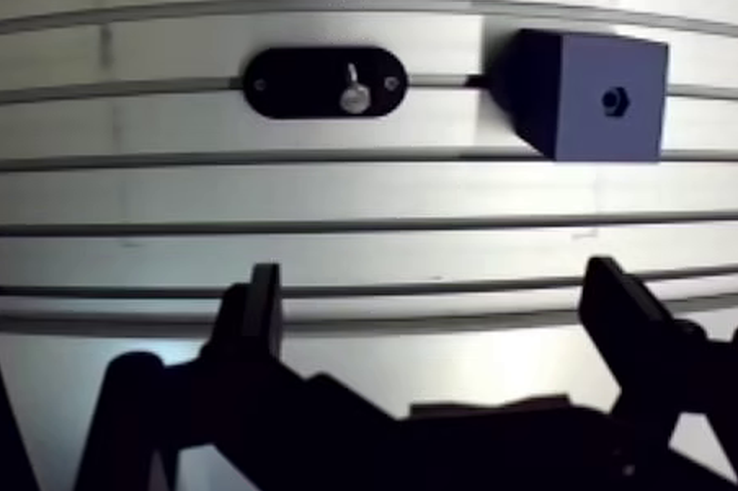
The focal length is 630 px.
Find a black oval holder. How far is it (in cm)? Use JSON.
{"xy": [286, 79], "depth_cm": 38.9}
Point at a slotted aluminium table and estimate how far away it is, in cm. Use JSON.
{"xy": [288, 194], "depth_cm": 42.4}
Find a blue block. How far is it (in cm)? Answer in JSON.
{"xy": [569, 121], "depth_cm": 34.0}
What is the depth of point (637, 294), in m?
0.140
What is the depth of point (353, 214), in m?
0.429
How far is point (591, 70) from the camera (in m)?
0.332
